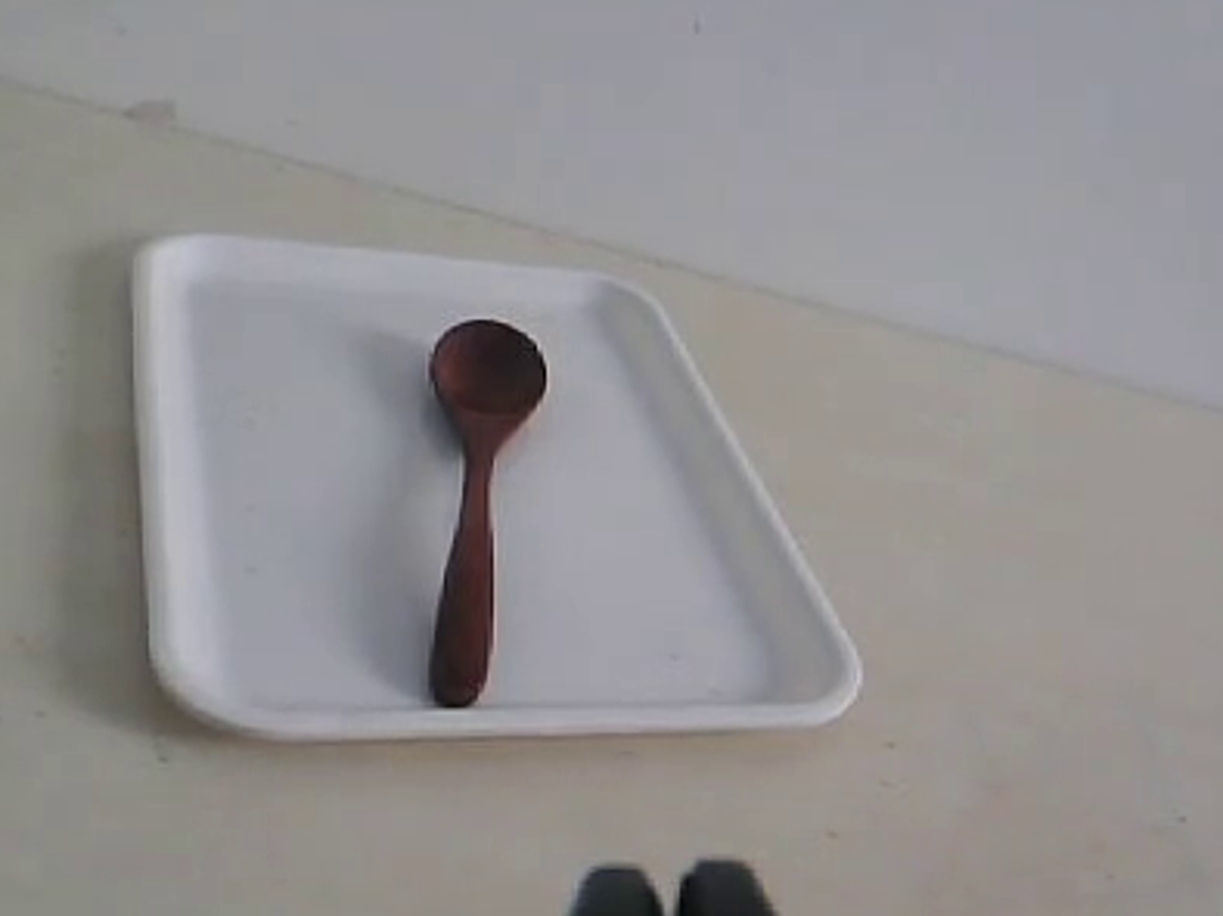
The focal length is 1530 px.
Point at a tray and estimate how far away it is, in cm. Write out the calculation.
Pixel: (659, 597)
Edge pixels: (144, 487), (762, 487)
Size in pixels = 762 − 144 = 618 px
Physical size ≈ 19.8 cm
Distance from the camera = focal length × physical size / size in pixels = 1530 × 19.8 / 618 = 49.0 cm
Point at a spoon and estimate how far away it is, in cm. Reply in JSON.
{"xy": [485, 367], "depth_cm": 52.6}
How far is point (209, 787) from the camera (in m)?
0.364
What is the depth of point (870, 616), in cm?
49.4
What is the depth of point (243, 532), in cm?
44.2
